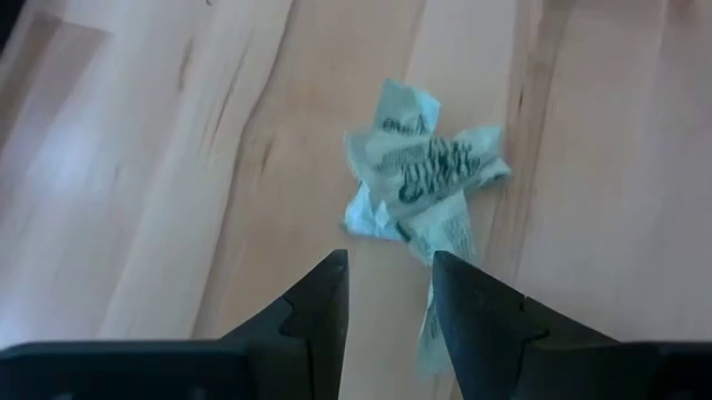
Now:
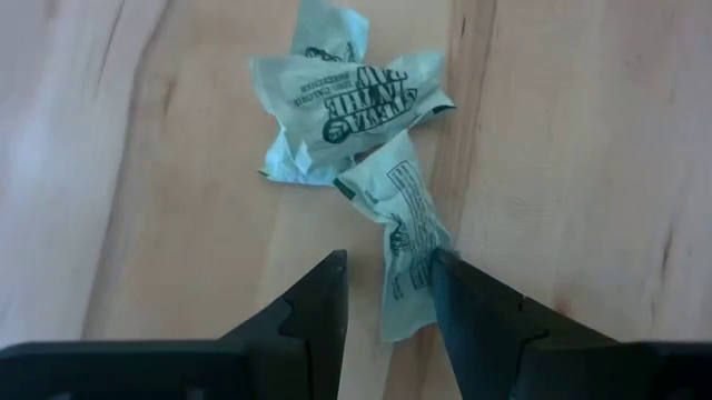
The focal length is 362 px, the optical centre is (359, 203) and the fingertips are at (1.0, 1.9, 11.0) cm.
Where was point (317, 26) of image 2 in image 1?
[395, 102]
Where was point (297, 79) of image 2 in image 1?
[380, 149]
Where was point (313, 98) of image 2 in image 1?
[392, 165]
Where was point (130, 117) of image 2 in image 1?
[235, 171]
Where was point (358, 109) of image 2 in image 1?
[429, 175]
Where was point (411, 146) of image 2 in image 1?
[465, 203]
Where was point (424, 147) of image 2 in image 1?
[483, 208]
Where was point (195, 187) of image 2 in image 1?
[284, 234]
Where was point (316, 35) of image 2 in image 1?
[393, 108]
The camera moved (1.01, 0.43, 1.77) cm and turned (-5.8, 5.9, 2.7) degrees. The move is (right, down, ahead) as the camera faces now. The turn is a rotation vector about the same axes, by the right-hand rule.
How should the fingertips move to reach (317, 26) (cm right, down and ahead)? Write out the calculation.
In image 1: (395, 102)
Lens distortion: small
Without the rotation = (395, 102) rotated by (5.8, -5.9, -2.7) degrees = (352, 61)
Disparity in x = 352 - 317 = 35 px
Pixels from centre = 352 - 359 = -7 px
Depth = (focal length * move right - pixels from centre * move ahead) / disparity = (362 * 1.01 - (-7) * 1.77) / 35 = (365.62 - (-12.39)) / 35 = 378.01 / 35 = 10.8 cm
Right of the camera = (x - centre x) * depth / focal length = (317 - 359) * 10.8 / 362 = -1.3 cm
Down from the camera = (y - centre y) * depth / focal length = (26 - 203) * 10.8 / 362 = -5.3 cm
Offset = (right, down, depth) - fingertips = (-1.3, -5.3, 10.8) - (1.0, 1.9, 11.0) = (-2.3, -7.2, -0.2) cm
Would the fingertips close on that exact spot? no
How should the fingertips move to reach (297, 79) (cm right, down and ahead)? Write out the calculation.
In image 1: (380, 149)
Lens distortion: small
Without the rotation = (380, 149) rotated by (5.8, -5.9, -2.7) degrees = (339, 111)
Disparity in x = 339 - 297 = 42 px
Pixels from centre = 339 - 359 = -20 px
Depth = (focal length * move right - pixels from centre * move ahead) / disparity = (362 * 1.01 - (-20) * 1.77) / 42 = (365.62 - (-35.4)) / 42 = 401.02 / 42 = 9.5 cm
Right of the camera = (x - centre x) * depth / focal length = (297 - 359) * 9.5 / 362 = -1.6 cm
Down from the camera = (y - centre y) * depth / focal length = (79 - 203) * 9.5 / 362 = -3.3 cm
Offset = (right, down, depth) - fingertips = (-1.6, -3.3, 9.5) - (1.0, 1.9, 11.0) = (-2.6, -5.2, -1.5) cm
Would the fingertips close on that exact spot? no
